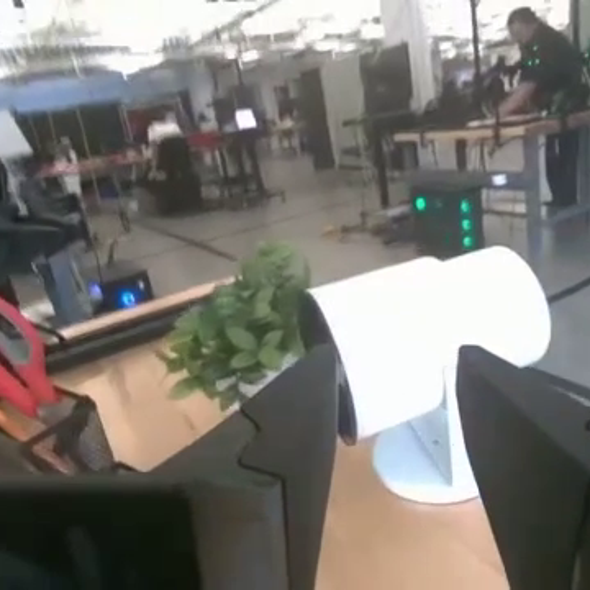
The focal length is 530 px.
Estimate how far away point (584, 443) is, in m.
0.067
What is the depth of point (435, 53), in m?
4.075
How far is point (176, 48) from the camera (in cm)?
431.1
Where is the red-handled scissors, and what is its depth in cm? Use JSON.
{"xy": [22, 385], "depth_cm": 40.9}
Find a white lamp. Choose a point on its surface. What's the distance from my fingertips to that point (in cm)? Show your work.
Where the fingertips would meet: pixel (397, 384), depth ~ 10.9 cm
White lamp: pixel (400, 313), depth ~ 33.0 cm
Ahead = object depth - fingertip depth = 33.0 - 10.9 = 22.1 cm
Right of the fingertips ~ 2.3 cm
Down from the fingertips ~ -0.6 cm
Distance = sqrt(ahead**2 + right**2 + down**2) = sqrt(22.1**2 + 2.3**2 + (-0.6)**2) = 22.2 cm
